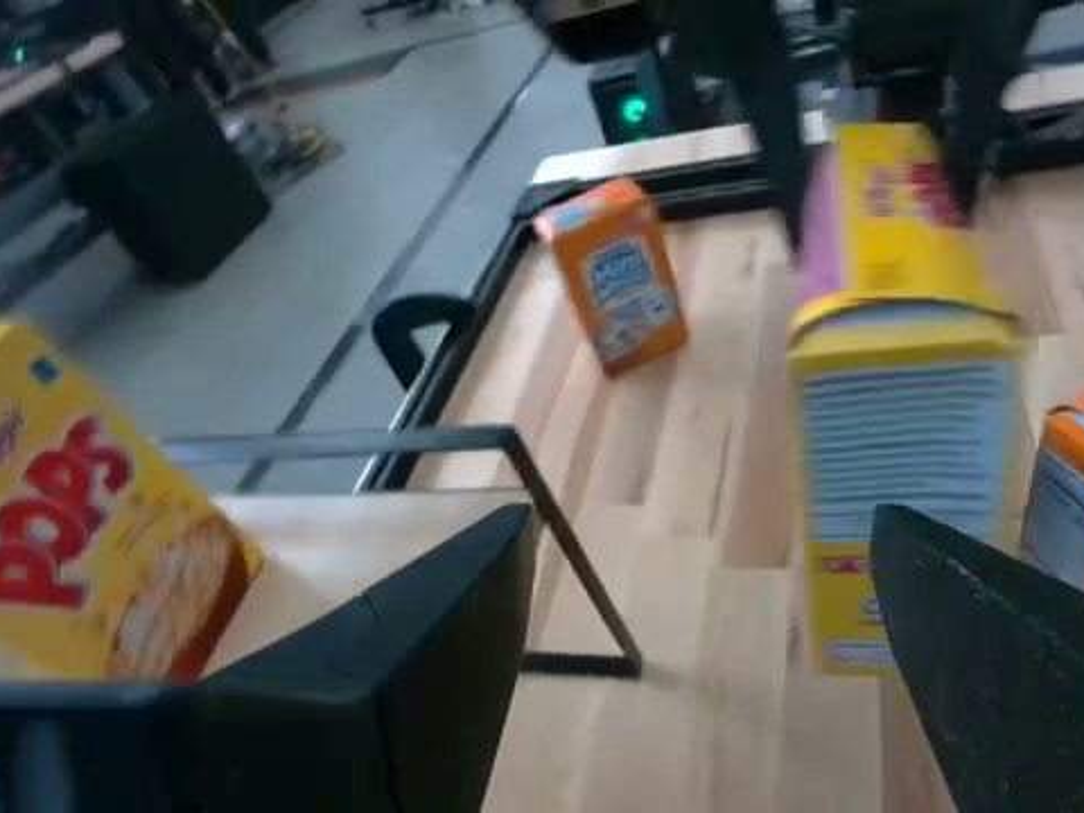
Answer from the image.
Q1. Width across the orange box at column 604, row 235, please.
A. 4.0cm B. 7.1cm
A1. B

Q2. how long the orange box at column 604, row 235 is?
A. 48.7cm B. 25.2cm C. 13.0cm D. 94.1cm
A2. C

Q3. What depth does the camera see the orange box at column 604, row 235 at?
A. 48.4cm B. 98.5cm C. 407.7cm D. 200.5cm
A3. A

